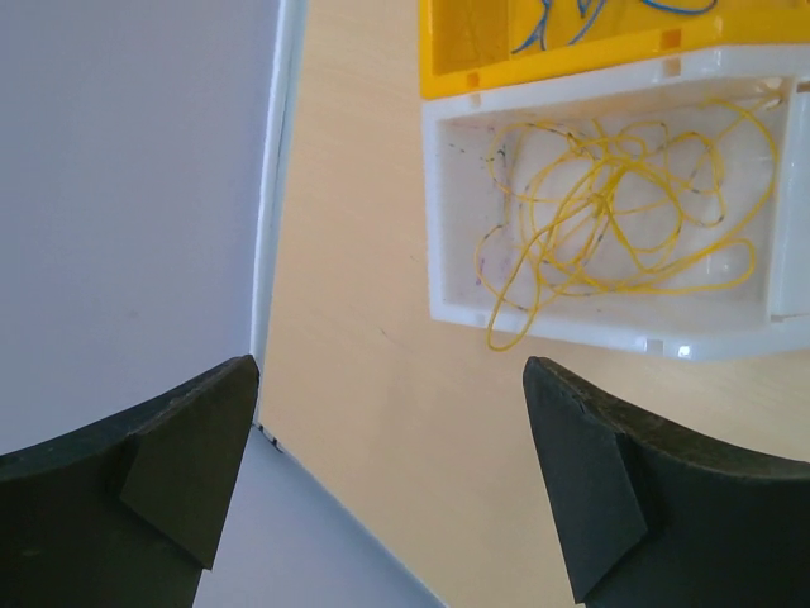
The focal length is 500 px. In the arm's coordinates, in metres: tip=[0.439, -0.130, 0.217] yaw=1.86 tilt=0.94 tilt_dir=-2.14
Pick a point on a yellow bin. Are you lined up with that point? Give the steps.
Yellow bin: pixel (471, 38)
Spot straight below the gripper: (610, 284)
Gap right in the picture ≈ -0.069 m
Gap up in the picture ≈ 0.131 m
Picture right, in the arm's axes = (cos(yaw), sin(yaw)) = (cos(1.86), sin(1.86)) = (-0.285, 0.958)
Picture up, in the arm's axes = (-sin(yaw), cos(yaw)) = (-0.958, -0.285)
Move = gap right * picture right + gap up * picture up = -0.069 * (-0.285, 0.958) + 0.131 * (-0.958, -0.285) = (-0.106, -0.103) m
Target = tip + move = (0.439, -0.130) + (-0.106, -0.103) = (0.333, -0.233) m
Distance to move = sqrt((-0.106)^2 + (-0.103)^2) = 0.148 m
Lined up (within 0.02 m)? 0.148 >= 0.02, so no
